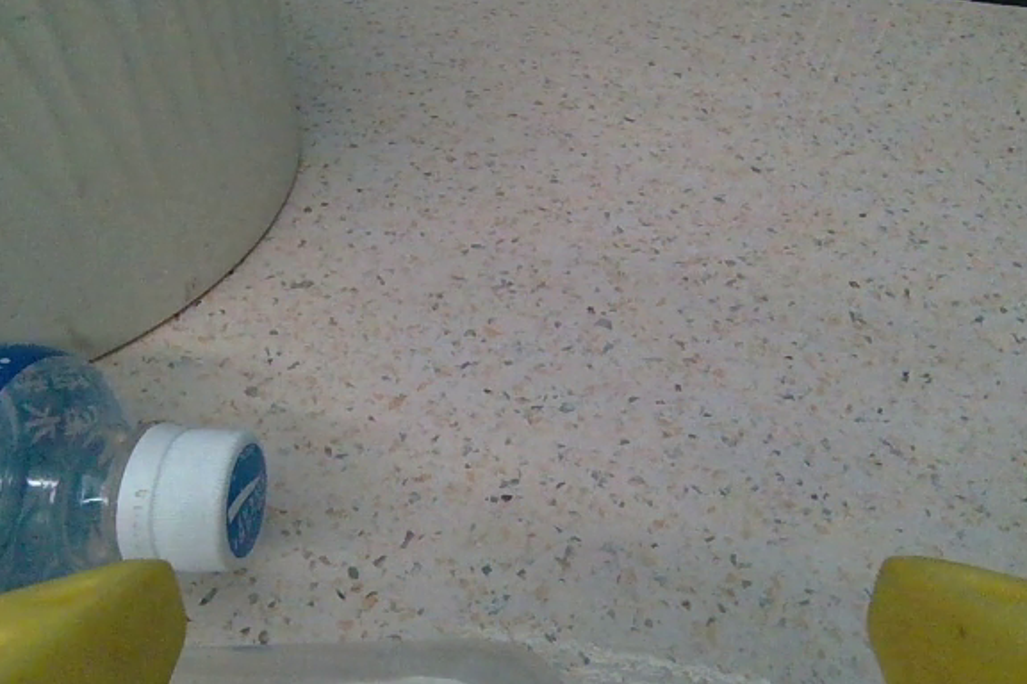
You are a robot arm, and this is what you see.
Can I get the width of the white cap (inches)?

1.2

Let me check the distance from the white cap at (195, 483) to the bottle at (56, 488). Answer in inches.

1.1

